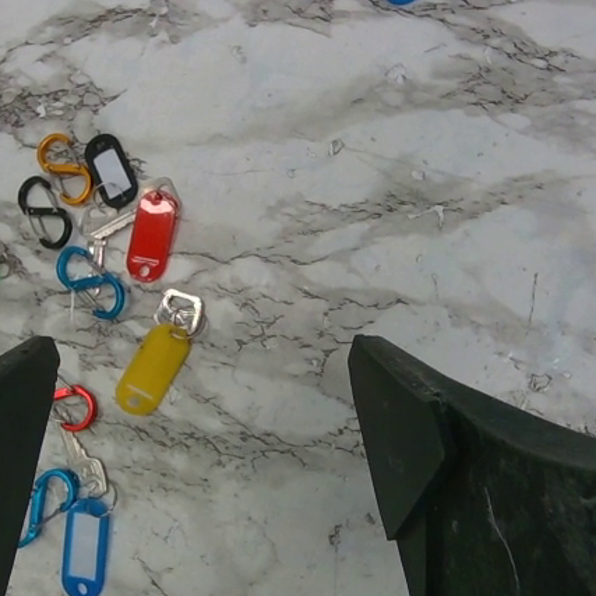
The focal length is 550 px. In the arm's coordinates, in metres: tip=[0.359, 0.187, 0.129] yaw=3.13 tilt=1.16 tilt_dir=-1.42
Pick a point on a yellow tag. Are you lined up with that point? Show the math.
Yellow tag: pixel (158, 360)
Spot straight below the gripper: (294, 375)
Offset right in the picture ≈ -0.065 m
Offset up in the picture ≈ 0.009 m
Picture right, in the arm's axes = (cos(yaw), sin(yaw)) = (cos(3.13), sin(3.13)) = (-1.000, 0.012)
Picture up, in the arm's axes = (-sin(yaw), cos(yaw)) = (-0.012, -1.000)
Move = offset right × picture right + offset up × picture up = -0.065 × (-1.000, 0.012) + 0.009 × (-0.012, -1.000) = (0.065, -0.010) m
Goal = tip + move = (0.359, 0.187) + (0.065, -0.010) = (0.424, 0.177) m
Length of the move = √(0.065² + (-0.010)²) = 0.066 m
Lined up (within 0.02 m)? 0.066 ≥ 0.02, so no
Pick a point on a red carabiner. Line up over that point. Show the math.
Red carabiner: pixel (71, 391)
Spot straight below the gripper: (294, 375)
Offset right in the picture ≈ -0.117 m
Offset up in the picture ≈ -0.004 m
Picture right, in the arm's axes = (cos(yaw), sin(yaw)) = (cos(3.13), sin(3.13)) = (-1.000, 0.012)
Picture up, in the arm's axes = (-sin(yaw), cos(yaw)) = (-0.012, -1.000)
Move = offset right × picture right + offset up × picture up = -0.117 × (-1.000, 0.012) + (-0.004) × (-0.012, -1.000) = (0.117, 0.003) m
Goal = tip + move = (0.359, 0.187) + (0.117, 0.003) = (0.476, 0.190) m
Length of the move = √(0.117² + 0.003²) = 0.117 m
Lined up before the move (within 0.02 m)? 0.117 ≥ 0.02, so no
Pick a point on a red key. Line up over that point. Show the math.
Red key: pixel (158, 207)
Spot straight below the gripper: (294, 375)
Offset right in the picture ≈ -0.067 m
Offset up in the picture ≈ 0.089 m
Picture right, in the arm's axes = (cos(yaw), sin(yaw)) = (cos(3.13), sin(3.13)) = (-1.000, 0.012)
Picture up, in the arm's axes = (-sin(yaw), cos(yaw)) = (-0.012, -1.000)
Move = offset right × picture right + offset up × picture up = -0.067 × (-1.000, 0.012) + 0.089 × (-0.012, -1.000) = (0.066, -0.090) m
Goal = tip + move = (0.359, 0.187) + (0.066, -0.090) = (0.425, 0.097) m
Length of the move = √(0.066² + (-0.090)²) = 0.112 m
Lined up before the move (within 0.02 m)? 0.112 ≥ 0.02, so no
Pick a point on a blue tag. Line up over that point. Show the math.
Blue tag: pixel (83, 572)
Spot straight below the gripper: (294, 375)
Offset right in the picture ≈ -0.109 m
Offset up in the picture ≈ -0.092 m
Picture right, in the arm's axes = (cos(yaw), sin(yaw)) = (cos(3.13), sin(3.13)) = (-1.000, 0.012)
Picture up, in the arm's axes = (-sin(yaw), cos(yaw)) = (-0.012, -1.000)
Move = offset right × picture right + offset up × picture up = -0.109 × (-1.000, 0.012) + (-0.092) × (-0.012, -1.000) = (0.110, 0.091) m
Goal = tip + move = (0.359, 0.187) + (0.110, 0.091) = (0.469, 0.278) m
Length of the move = √(0.110² + 0.091²) = 0.143 m
Lined up before the move (within 0.02 m)? 0.143 ≥ 0.02, so no
